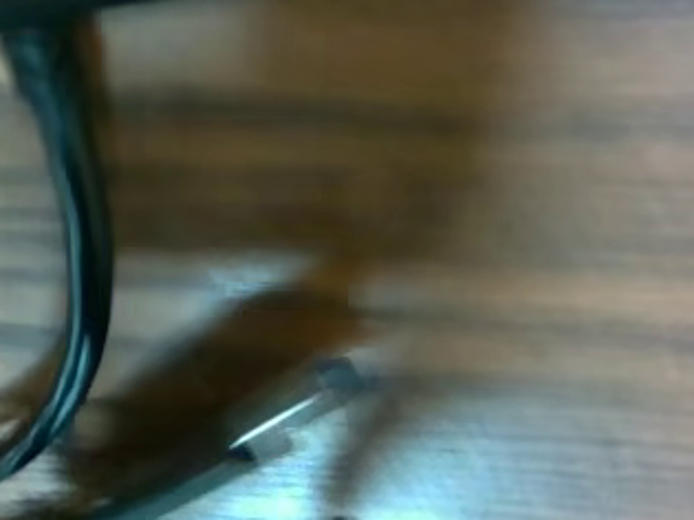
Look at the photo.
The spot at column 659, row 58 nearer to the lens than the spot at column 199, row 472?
yep
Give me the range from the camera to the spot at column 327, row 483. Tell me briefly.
3.9 inches, roughly.
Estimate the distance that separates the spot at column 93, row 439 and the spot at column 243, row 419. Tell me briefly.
Straight line: 0.9 inches.
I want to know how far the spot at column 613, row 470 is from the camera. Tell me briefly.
Approximately 3.8 inches.
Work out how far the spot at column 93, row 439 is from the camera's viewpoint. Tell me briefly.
Maybe 3.7 inches.
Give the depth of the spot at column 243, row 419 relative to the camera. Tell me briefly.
Close to 3.6 inches.
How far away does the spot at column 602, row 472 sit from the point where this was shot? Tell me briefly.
Roughly 3.8 inches.
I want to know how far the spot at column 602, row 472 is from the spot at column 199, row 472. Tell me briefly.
Around 2.0 inches, point to point.
